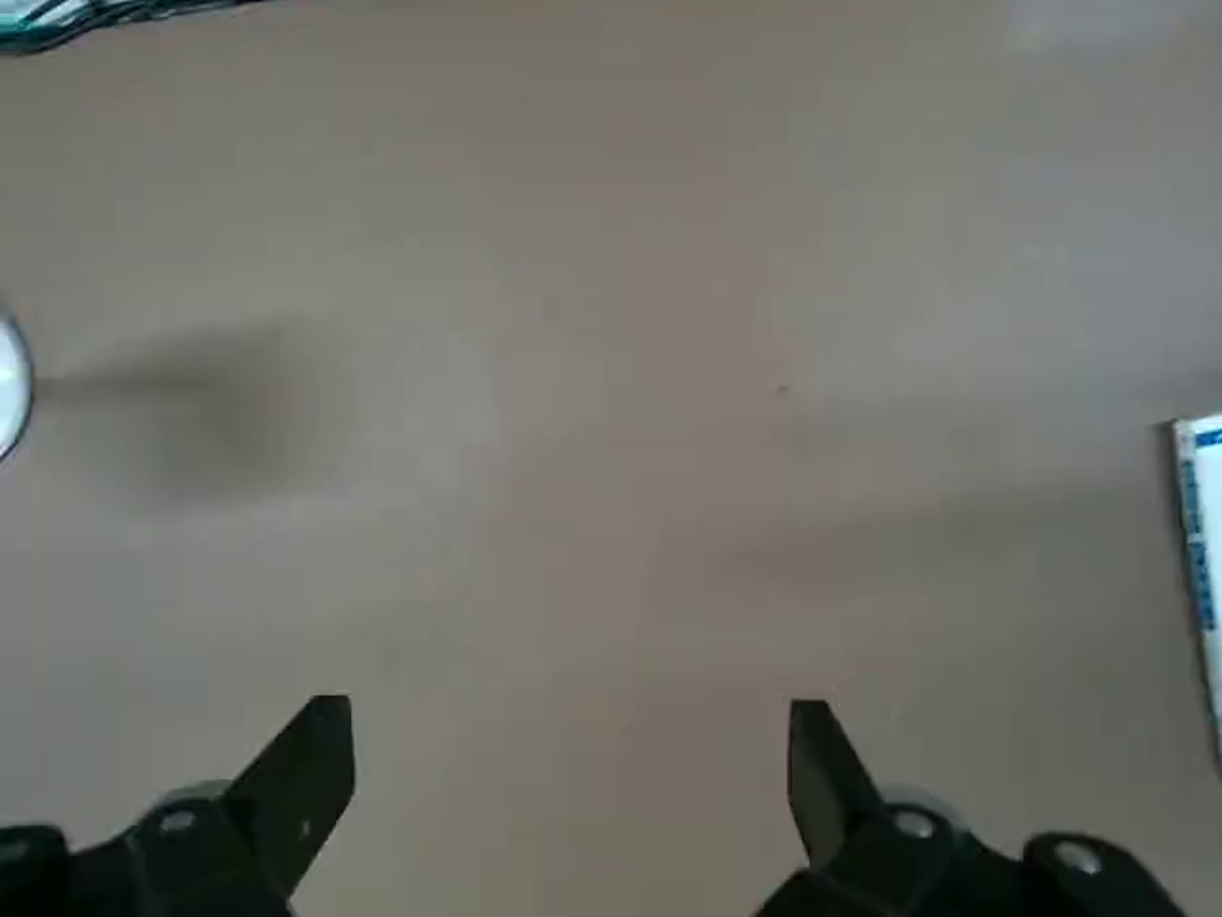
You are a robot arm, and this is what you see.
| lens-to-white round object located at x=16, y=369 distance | 496 mm. |
